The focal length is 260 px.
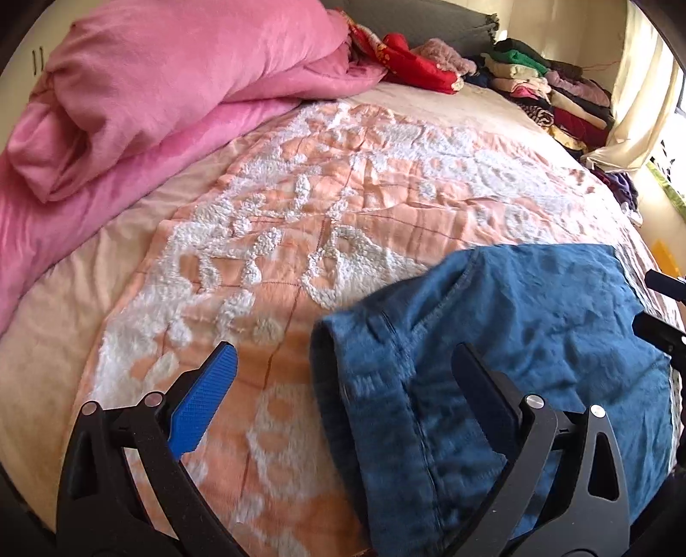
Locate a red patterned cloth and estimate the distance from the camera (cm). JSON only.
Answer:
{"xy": [411, 64], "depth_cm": 62.8}

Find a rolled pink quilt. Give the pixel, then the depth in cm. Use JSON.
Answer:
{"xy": [171, 86], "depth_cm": 13.8}

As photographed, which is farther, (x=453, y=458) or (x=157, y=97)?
(x=157, y=97)

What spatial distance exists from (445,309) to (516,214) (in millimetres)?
187

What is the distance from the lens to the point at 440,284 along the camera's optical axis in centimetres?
16.1

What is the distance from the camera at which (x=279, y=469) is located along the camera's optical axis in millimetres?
109

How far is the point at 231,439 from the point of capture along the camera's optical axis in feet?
0.384

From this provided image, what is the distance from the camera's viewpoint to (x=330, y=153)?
289mm

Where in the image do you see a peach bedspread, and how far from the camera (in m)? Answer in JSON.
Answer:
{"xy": [299, 205], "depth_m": 0.220}

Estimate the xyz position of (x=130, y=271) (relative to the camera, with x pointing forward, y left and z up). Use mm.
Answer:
(180, 189, 3)

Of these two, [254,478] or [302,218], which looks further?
[302,218]

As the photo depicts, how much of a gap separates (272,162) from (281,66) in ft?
0.454

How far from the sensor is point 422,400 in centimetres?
12.4

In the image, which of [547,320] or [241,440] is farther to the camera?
[547,320]

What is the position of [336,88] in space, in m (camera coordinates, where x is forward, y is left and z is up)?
(0.448, 0.012, 0.381)

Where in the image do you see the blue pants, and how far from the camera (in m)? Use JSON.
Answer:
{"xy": [506, 355], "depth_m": 0.136}

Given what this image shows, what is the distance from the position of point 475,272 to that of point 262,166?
0.248 m

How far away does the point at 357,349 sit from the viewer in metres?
0.129

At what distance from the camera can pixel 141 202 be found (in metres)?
0.248

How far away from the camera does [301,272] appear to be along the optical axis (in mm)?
182

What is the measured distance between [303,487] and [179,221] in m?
0.224

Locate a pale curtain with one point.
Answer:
(634, 107)
